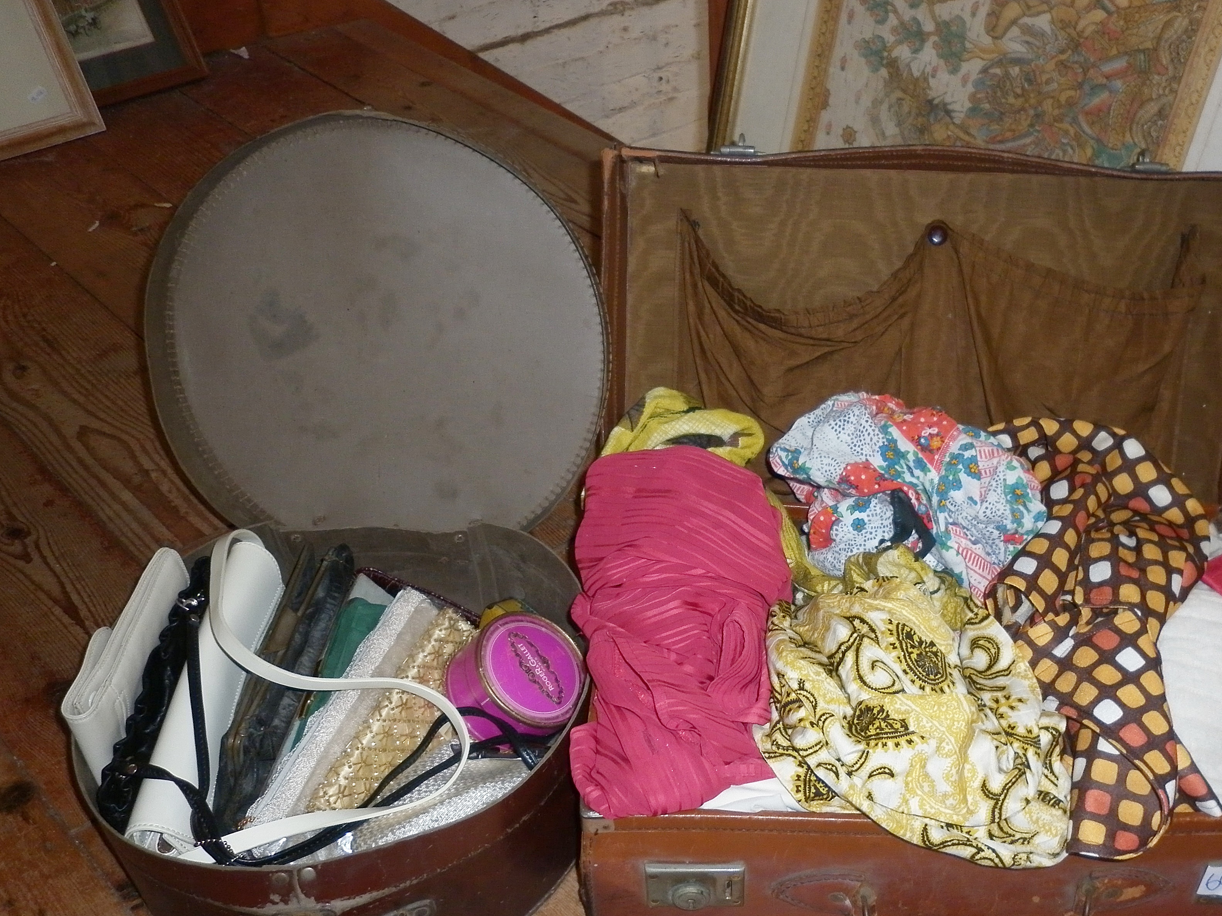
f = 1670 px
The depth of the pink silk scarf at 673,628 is 1183mm.
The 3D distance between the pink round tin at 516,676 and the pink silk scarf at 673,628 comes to 130mm.
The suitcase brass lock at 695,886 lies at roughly 1200mm from the camera.
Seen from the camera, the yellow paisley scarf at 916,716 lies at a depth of 1141mm.
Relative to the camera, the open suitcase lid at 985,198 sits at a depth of 1369mm.
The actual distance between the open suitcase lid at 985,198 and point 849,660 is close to 440mm.
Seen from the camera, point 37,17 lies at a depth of 1878mm.
